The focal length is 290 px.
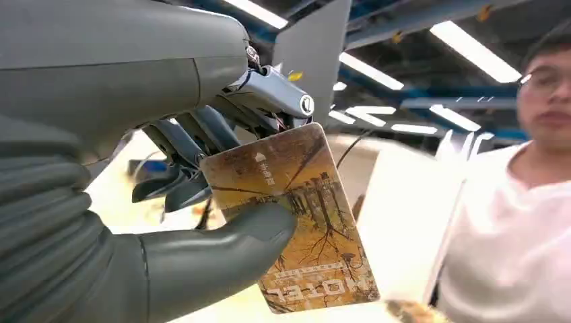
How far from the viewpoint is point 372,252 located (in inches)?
17.44

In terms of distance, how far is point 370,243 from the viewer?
440 millimetres

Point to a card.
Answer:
(296, 214)
